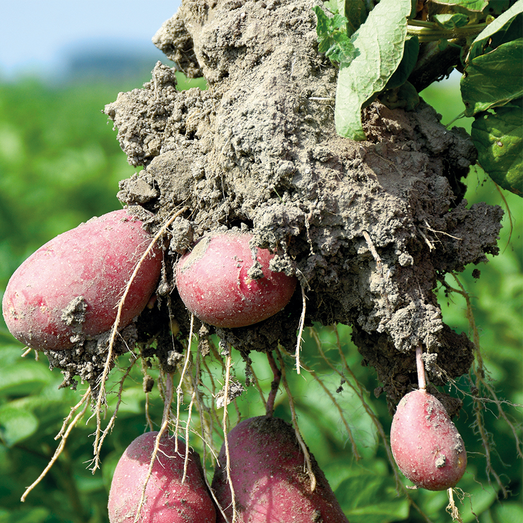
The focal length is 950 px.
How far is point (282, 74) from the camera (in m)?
0.36
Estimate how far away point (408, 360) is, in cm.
37.8
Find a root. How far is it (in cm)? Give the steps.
Location: (115, 331)
Opposite edges: (93, 472), (183, 207)
Size in pixels = sqrt((183 - 93)^2 + (472 - 207)^2) = 280 px
Actual size: about 11.1 cm
Depth = focal length * actual size / size in pixels = 950 * 11.1 / 280 = 37.7 cm
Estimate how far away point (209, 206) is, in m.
0.38
